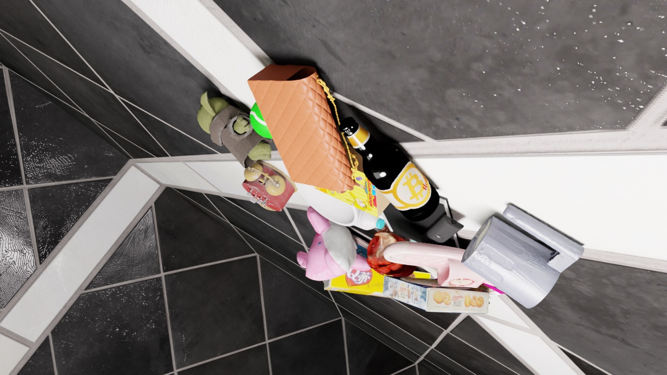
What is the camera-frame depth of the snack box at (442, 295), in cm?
90.5
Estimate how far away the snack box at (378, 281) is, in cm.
111.4
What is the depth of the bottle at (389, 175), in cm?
64.7
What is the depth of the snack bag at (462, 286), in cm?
96.5
